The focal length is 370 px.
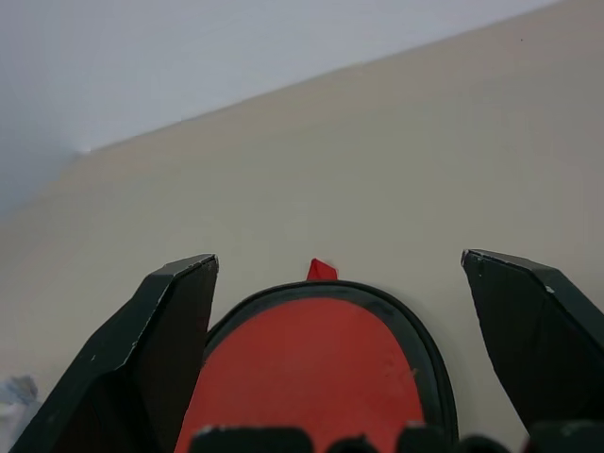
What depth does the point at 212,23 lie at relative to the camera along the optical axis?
57.3 cm

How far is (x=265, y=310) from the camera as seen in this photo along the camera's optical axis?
21.5 cm

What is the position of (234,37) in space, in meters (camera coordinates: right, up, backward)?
(-0.098, 0.297, -0.580)

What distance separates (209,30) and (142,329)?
0.625m

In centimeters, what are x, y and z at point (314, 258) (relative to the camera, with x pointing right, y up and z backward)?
(1.3, -2.3, -26.8)

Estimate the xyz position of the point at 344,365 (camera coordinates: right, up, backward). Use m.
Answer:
(0.021, -0.062, -0.166)

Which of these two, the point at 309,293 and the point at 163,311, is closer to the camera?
the point at 163,311

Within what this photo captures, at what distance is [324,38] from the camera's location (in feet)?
1.809

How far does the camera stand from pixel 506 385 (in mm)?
81

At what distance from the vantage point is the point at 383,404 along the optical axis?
157 mm

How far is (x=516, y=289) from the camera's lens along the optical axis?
0.254 ft

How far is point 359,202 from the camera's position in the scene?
0.974ft

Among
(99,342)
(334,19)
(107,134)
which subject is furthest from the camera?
(107,134)

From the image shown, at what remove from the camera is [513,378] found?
0.078 metres

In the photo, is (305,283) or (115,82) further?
(115,82)

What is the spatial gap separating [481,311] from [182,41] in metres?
0.650

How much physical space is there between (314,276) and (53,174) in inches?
30.23

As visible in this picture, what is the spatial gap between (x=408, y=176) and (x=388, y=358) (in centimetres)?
16.7

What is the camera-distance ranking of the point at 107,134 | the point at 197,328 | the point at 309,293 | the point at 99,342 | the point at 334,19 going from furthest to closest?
1. the point at 107,134
2. the point at 334,19
3. the point at 309,293
4. the point at 197,328
5. the point at 99,342

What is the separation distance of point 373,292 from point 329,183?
0.144m

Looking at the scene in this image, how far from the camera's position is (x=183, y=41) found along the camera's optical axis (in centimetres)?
60.4

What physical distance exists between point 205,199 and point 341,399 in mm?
300

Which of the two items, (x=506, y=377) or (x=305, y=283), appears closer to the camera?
(x=506, y=377)
